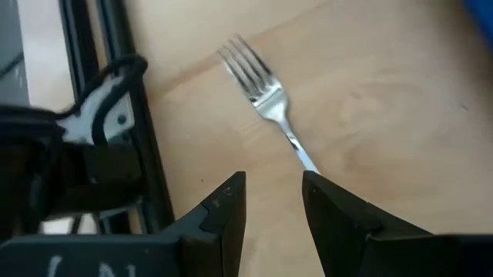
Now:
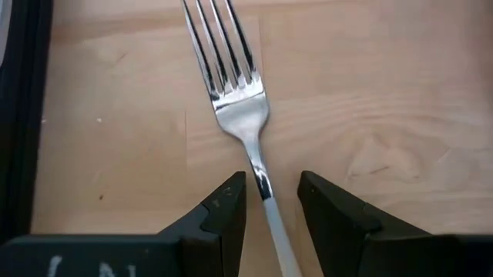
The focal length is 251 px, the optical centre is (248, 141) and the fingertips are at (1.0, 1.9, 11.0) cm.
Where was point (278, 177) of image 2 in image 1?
[304, 138]
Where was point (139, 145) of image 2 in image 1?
[214, 144]
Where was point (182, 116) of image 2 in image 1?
[233, 119]
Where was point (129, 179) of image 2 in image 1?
[214, 166]
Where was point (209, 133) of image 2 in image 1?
[253, 123]
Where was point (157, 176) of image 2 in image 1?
[229, 158]
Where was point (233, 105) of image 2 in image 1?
[266, 101]
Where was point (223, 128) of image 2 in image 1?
[263, 116]
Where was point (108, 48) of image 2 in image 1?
[179, 94]
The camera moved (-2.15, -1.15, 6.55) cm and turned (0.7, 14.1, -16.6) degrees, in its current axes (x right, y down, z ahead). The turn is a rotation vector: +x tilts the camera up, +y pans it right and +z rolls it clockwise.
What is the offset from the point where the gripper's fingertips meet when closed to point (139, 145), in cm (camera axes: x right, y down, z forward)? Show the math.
Match in image 1: (214, 144)
Lens distortion: small
Corrected for the turn = (214, 144) rotated by (-0.7, -14.1, 16.6) degrees = (149, 128)
Shift in y = 128 - 145 = -17 px
Pixels from centre = 128 - 141 = -13 px
Depth = (focal length * move down - pixels from centre * move ahead) / shift = (251 * (-1.15) - (-13) * 6.55) / (-17) = (-288.65 - (-85.15)) / (-17) = -203.5 / (-17) = 12.0 cm
Right of the camera = (x - centre x) * depth / focal length = (139 - 248) * 12.0 / 251 = -5.2 cm
Down from the camera = (y - centre y) * depth / focal length = (145 - 141) * 12.0 / 251 = 0.2 cm
From the fingertips = (right, down, depth) - fingertips = (-5.2, 0.2, 12.0) - (1.0, 1.9, 11.0) = (-6.2, -1.7, 1.0) cm
Is that point where the fingertips would close? no
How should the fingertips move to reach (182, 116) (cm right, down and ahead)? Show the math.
Match in image 1: (233, 119)
Lens distortion: small
Corrected for the turn = (233, 119) rotated by (-0.7, -14.1, 16.6) degrees = (177, 108)
Shift in y = 108 - 116 = -8 px, too small to triangulate
Depth ≈ 11.7 cm
Right of the camera = (x - centre x) * depth / focal length = (182 - 248) * 11.7 / 251 = -3.1 cm
Down from the camera = (y - centre y) * depth / focal length = (116 - 141) * 11.7 / 251 = -1.2 cm
From the fingertips = (right, down, depth) - fingertips = (-3.1, -1.2, 11.7) - (1.0, 1.9, 11.0) = (-4.1, -3.1, 0.7) cm
Is that point where the fingertips would close? no
